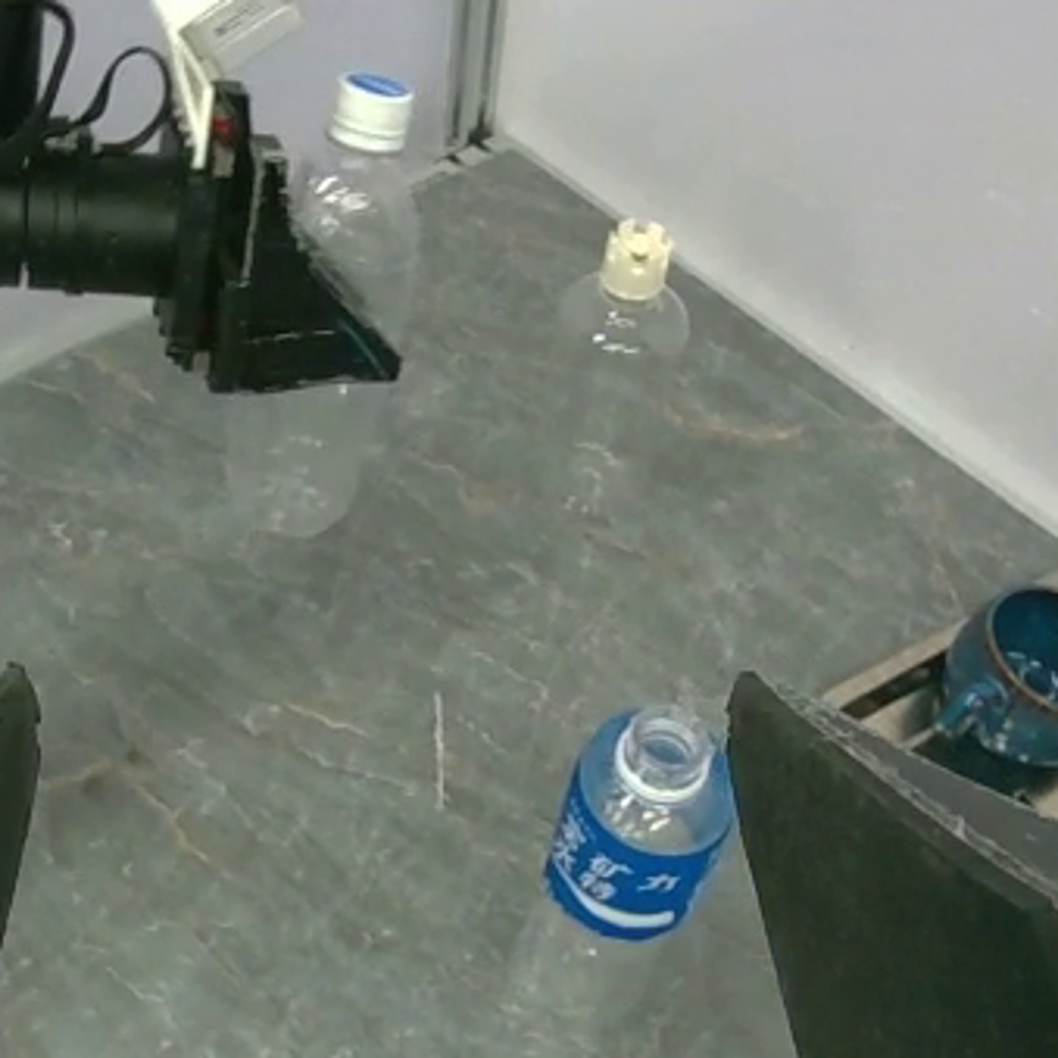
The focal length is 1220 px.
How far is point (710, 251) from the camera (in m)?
0.888
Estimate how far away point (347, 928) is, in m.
0.574
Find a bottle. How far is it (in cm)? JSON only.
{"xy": [647, 809], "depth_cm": 41.9}
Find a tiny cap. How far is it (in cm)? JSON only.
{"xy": [372, 110], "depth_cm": 46.4}
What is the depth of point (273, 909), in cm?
57.9
